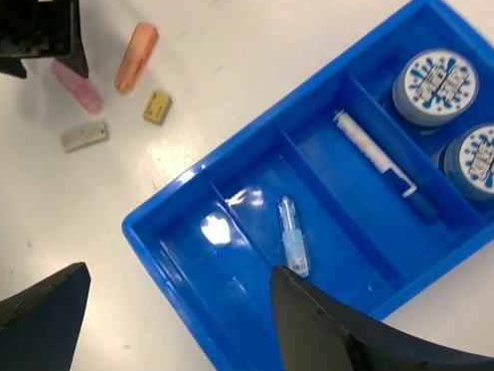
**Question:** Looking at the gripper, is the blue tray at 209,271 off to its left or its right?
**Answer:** right

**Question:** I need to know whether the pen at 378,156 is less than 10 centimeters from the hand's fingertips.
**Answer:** no

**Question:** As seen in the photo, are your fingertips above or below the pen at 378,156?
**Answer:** below

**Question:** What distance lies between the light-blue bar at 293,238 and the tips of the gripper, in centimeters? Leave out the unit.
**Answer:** 26.3

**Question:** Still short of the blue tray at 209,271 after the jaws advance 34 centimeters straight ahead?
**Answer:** no

